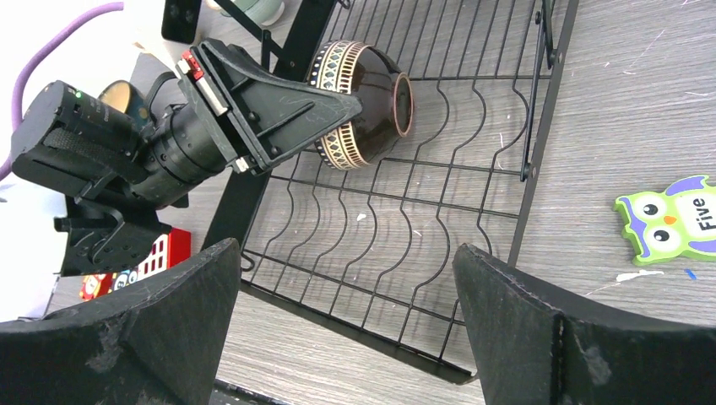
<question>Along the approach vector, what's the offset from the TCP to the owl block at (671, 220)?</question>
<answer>0.065 m</answer>
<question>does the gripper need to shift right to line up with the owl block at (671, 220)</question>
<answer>Yes</answer>
